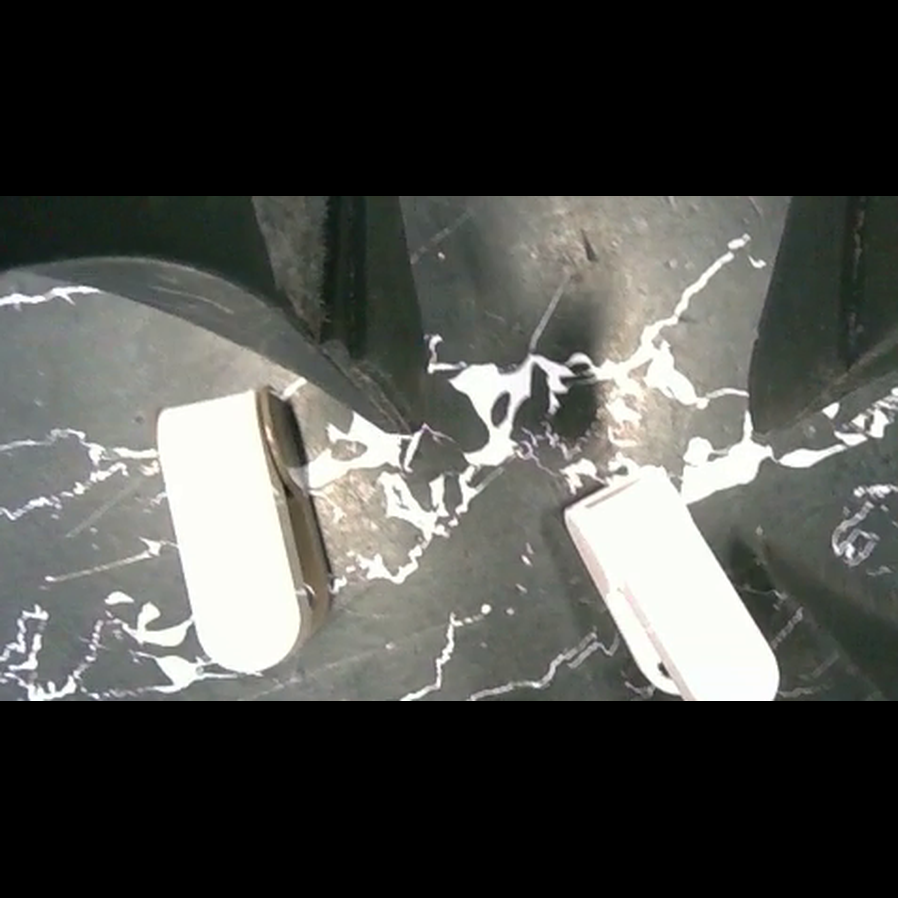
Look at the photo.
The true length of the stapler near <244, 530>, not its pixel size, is 0.062 m.
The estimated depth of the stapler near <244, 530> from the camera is 0.162 m.
